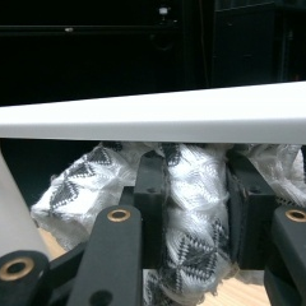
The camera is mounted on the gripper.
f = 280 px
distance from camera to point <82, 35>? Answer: Roughly 130.0 cm from the viewpoint.
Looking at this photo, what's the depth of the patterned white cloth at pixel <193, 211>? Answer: Close to 8.2 cm.
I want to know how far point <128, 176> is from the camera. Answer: It's roughly 11.7 cm from the lens.
